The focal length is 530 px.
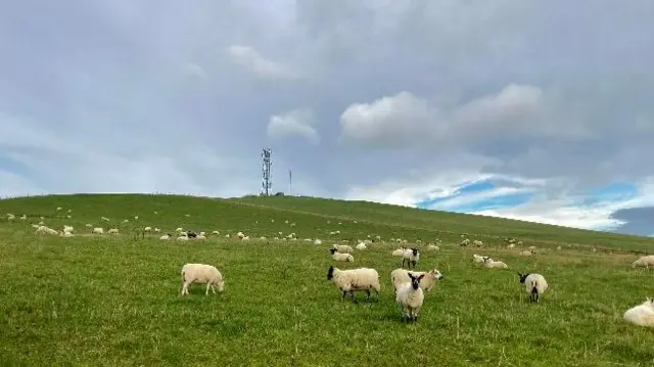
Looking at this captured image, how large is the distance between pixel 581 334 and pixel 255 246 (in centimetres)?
2734

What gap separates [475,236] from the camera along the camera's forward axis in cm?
7569

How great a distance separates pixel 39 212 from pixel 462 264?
60.1 m

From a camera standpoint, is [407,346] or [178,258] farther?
[178,258]

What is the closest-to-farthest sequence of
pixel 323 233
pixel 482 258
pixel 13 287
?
pixel 13 287 → pixel 482 258 → pixel 323 233

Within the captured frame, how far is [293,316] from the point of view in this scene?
17.1 m

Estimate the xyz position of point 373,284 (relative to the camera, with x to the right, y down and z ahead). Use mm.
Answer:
(1794, 3903, 20406)

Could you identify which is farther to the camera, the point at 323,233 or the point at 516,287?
the point at 323,233

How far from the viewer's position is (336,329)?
15.6 m

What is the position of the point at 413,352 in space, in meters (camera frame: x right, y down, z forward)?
(2.20, 4.29, 13.45)

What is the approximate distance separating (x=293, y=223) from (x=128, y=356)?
61.5 metres

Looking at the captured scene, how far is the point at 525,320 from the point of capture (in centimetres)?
1758

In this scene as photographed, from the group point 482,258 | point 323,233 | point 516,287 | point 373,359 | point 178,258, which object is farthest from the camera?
point 323,233

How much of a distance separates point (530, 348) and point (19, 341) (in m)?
13.5

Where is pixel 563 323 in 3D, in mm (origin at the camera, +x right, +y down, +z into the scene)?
(7632, 4517, 17062)

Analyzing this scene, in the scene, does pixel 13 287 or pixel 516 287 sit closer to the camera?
pixel 13 287

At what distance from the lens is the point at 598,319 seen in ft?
59.0

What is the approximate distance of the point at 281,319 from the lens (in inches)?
653

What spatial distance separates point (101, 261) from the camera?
89.1 ft

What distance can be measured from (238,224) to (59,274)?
46.7 meters

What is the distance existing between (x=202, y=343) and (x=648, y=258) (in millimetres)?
36630

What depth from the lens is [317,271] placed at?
27328 mm

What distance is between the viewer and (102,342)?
1371 centimetres
